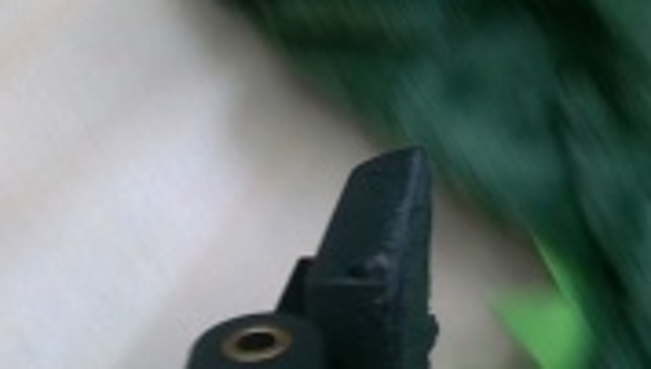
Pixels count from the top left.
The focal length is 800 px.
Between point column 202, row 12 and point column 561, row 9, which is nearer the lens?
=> point column 561, row 9
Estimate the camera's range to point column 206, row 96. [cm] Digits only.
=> 19.0
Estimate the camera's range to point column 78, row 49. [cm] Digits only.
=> 19.4
